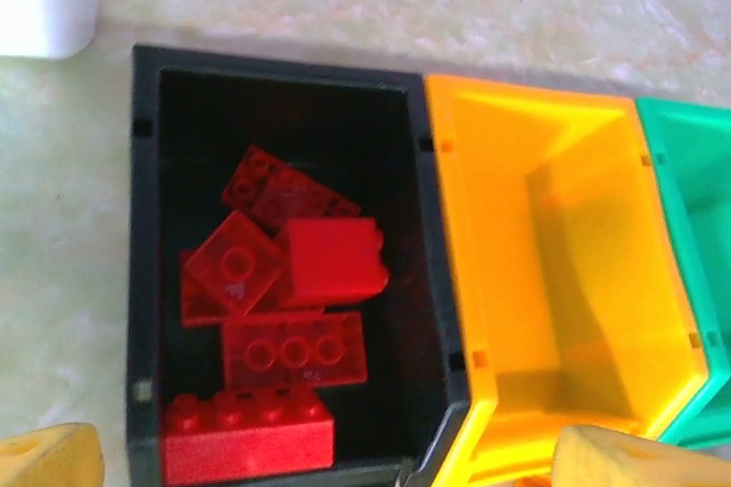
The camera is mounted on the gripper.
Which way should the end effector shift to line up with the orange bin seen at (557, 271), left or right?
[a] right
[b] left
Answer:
a
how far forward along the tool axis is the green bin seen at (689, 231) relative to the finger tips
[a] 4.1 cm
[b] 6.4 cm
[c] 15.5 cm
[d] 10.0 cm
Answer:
c
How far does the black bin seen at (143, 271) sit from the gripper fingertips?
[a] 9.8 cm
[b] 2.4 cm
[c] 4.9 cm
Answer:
a
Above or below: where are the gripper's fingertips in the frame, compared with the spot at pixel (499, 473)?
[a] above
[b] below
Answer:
a
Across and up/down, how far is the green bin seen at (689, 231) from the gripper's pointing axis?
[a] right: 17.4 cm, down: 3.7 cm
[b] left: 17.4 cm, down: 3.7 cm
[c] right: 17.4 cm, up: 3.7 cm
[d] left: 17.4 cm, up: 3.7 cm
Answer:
a
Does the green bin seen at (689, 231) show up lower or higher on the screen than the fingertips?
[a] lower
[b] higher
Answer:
b
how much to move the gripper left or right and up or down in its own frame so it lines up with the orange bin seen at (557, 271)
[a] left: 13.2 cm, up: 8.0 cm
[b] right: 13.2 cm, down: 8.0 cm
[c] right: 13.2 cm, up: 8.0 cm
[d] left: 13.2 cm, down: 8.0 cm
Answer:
b
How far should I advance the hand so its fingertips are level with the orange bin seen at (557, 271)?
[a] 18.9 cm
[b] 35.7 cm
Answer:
a
